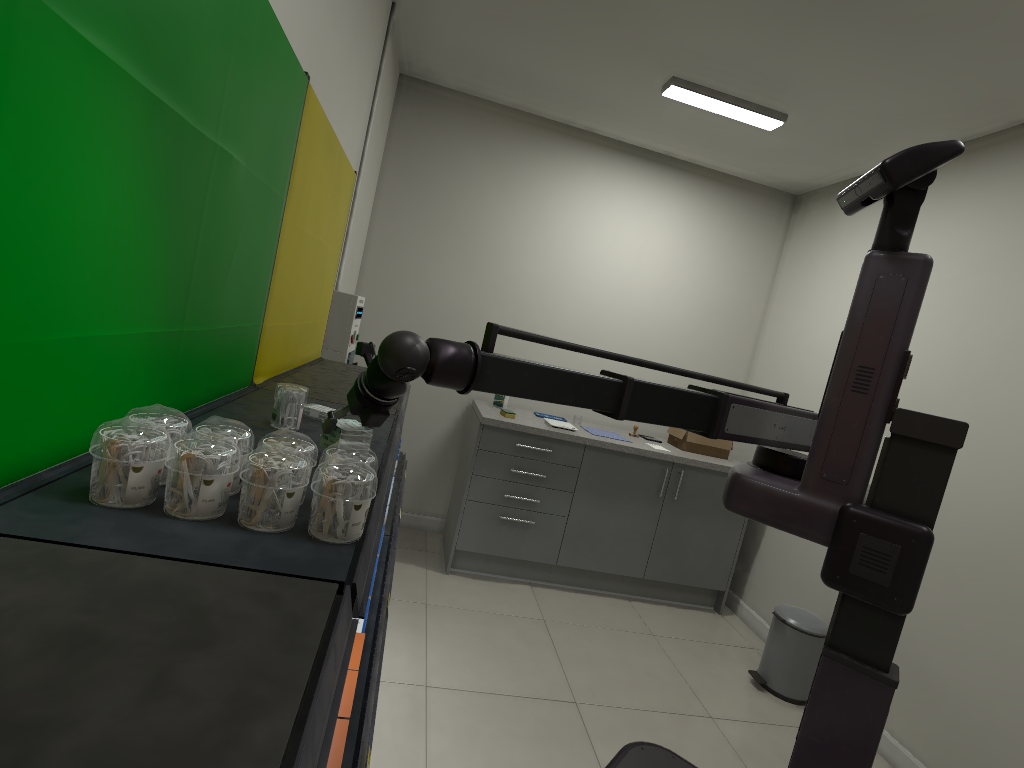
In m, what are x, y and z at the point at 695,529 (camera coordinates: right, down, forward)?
(1.077, 0.854, 3.225)

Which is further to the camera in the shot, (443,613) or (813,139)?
(813,139)

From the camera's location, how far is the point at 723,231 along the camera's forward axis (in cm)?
363.1

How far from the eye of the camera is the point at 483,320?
3461 millimetres

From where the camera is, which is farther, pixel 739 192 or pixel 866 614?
pixel 739 192

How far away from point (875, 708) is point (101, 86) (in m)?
1.481

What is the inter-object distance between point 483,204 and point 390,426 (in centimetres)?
242.9

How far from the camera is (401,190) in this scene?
10.790 ft

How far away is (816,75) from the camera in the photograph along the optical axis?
229.0cm

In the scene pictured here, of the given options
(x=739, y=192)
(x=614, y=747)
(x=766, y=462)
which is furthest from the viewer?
(x=739, y=192)

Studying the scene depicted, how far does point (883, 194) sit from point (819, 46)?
1.516 metres

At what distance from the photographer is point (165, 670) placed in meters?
0.366

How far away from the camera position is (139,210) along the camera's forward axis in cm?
69.5

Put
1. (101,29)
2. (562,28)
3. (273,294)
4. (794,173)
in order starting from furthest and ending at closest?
(794,173) → (562,28) → (273,294) → (101,29)

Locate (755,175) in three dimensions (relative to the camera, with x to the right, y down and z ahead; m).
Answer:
(1.555, -1.332, 3.508)

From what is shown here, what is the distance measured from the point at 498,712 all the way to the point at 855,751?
4.385 feet

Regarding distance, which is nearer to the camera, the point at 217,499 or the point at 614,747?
the point at 217,499

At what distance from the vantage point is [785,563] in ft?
10.112

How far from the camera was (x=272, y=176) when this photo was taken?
1.172 m

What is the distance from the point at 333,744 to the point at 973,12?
2584mm

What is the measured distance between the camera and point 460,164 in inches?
130.79

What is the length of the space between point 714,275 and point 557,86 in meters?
1.584

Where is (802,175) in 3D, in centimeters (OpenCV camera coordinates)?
(176.6, -126.7, 333.9)
